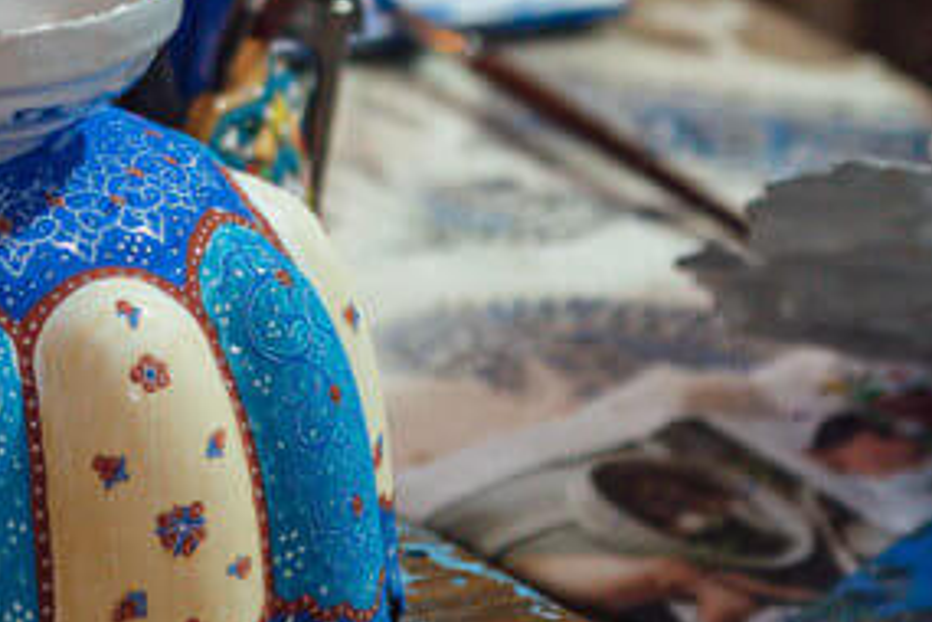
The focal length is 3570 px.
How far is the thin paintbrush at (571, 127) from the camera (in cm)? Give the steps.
Edges: (388, 10), (745, 227)
Physical size across the view ~ 18.1 cm
Size in the image = sqrt((745 - 388)**2 + (227 - 10)**2) = 418 px
Depth = focal length * physical size / size in the image = 3570 * 18.1 / 418 = 154.6 cm
